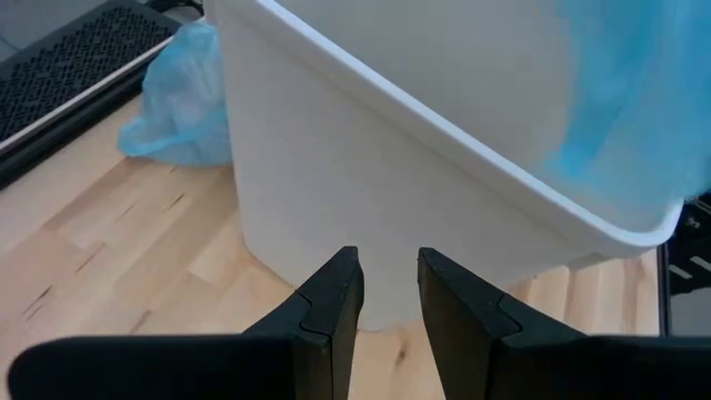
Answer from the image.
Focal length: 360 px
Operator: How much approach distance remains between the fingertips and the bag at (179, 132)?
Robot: 279 mm or so.
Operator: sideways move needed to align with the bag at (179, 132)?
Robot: 198 mm to the left, roughly.
